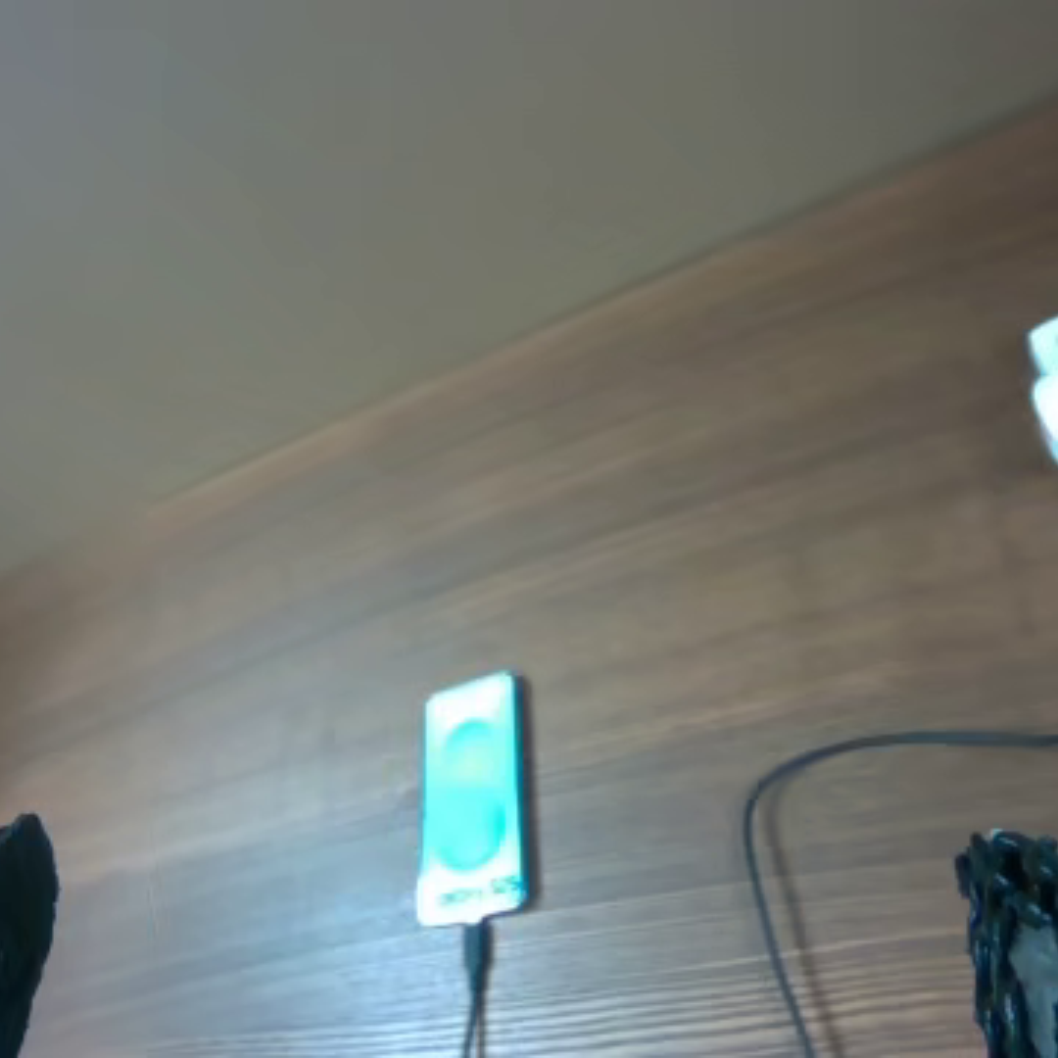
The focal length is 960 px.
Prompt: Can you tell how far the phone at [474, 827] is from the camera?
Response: 55.7 centimetres.

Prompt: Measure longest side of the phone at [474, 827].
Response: 14.4 centimetres.

